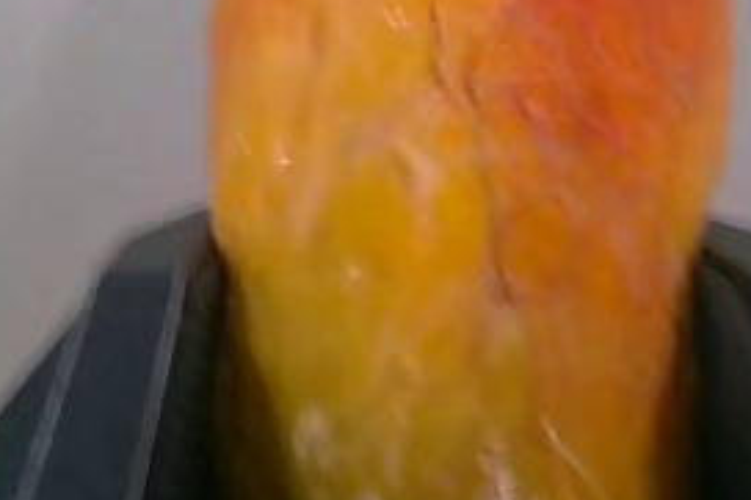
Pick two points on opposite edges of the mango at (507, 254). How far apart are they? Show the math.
Physical size ~ 3.1 cm
Edge pixels: (225, 254), (691, 254)
Size in the image = 691 - 225 = 466 px
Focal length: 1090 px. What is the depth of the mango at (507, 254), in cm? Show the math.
Distance from the camera = focal length * physical size / size in the image = 1090 * 3.1 / 466 = 7.3 cm
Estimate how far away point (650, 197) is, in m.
0.070
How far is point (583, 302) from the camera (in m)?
0.066
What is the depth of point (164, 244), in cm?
7.6
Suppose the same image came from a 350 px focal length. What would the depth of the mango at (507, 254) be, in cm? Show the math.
Distance from the camera = focal length * physical size / size in the image = 350 * 3.1 / 466 = 2.3 cm
